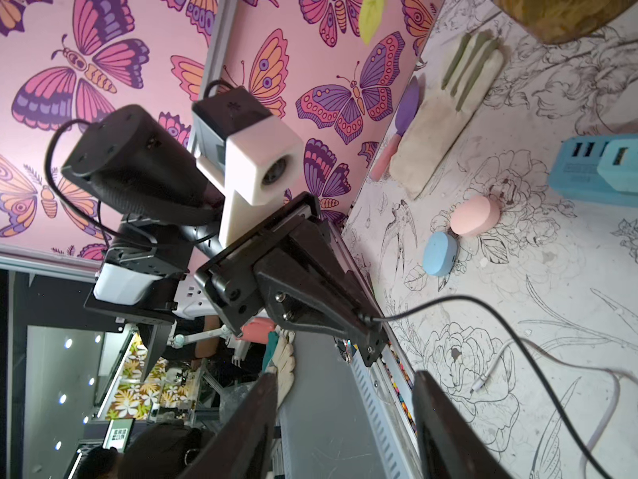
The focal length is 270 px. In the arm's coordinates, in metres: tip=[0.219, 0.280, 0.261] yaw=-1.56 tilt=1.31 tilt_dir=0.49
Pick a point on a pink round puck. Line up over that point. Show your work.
Pink round puck: at (476, 215)
Going straight down, the gripper lands at: (637, 407)
Error right in the picture ≈ -0.060 m
Error up in the picture ≈ 0.193 m
Picture right, in the arm's axes = (cos(yaw), sin(yaw)) = (cos(-1.56), sin(-1.56)) = (0.011, -1.000)
Picture up, in the arm's axes = (-sin(yaw), cos(yaw)) = (1.000, 0.011)
Move = error right × picture right + error up × picture up = -0.060 × (0.011, -1.000) + 0.193 × (1.000, 0.011) = (0.192, 0.062) m
Goal = tip + move = (0.219, 0.280) + (0.192, 0.062) = (0.411, 0.342) m
Length of the move = √(0.192² + 0.062²) = 0.202 m
Lined up already (within 0.02 m)? 0.202 ≥ 0.02, so no
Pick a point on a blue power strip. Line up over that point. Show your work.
Blue power strip: at (577, 182)
Going straight down, the gripper lands at: (637, 407)
Error right in the picture ≈ 0.041 m (measured in the arm's xy plane; from this camera angle, the point appears left of the landing spot)
Error up in the picture ≈ 0.162 m
Picture right, in the arm's axes = (cos(yaw), sin(yaw)) = (cos(-1.56), sin(-1.56)) = (0.011, -1.000)
Picture up, in the arm's axes = (-sin(yaw), cos(yaw)) = (1.000, 0.011)
Move = error right × picture right + error up × picture up = 0.041 × (0.011, -1.000) + 0.162 × (1.000, 0.011) = (0.162, -0.039) m
Goal = tip + move = (0.219, 0.280) + (0.162, -0.039) = (0.381, 0.241) m
Length of the move = √(0.162² + (-0.039)²) = 0.167 m
Lined up already (within 0.02 m)? 0.167 ≥ 0.02, so no
